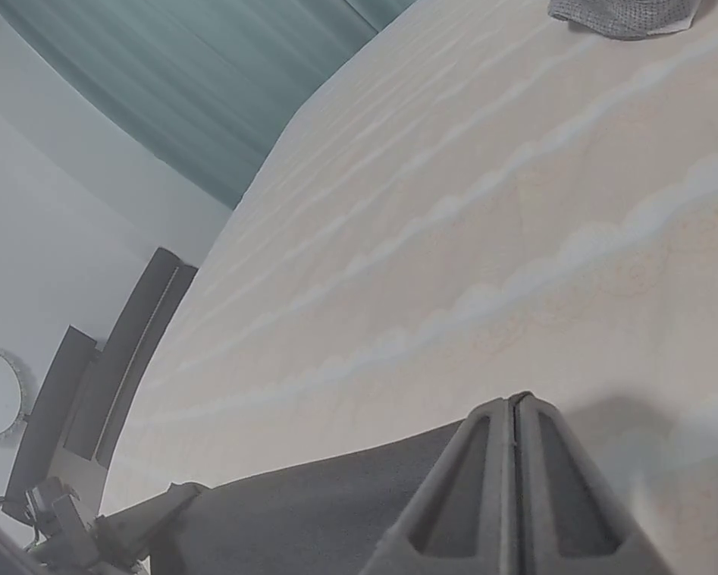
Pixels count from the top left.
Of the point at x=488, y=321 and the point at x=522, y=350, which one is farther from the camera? The point at x=488, y=321, by depth.
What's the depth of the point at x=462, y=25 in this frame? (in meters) It's roughly 0.416 m from the lens.
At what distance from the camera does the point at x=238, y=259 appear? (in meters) About 0.658 m.
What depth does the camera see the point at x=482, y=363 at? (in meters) It's roughly 0.149 m from the lens.
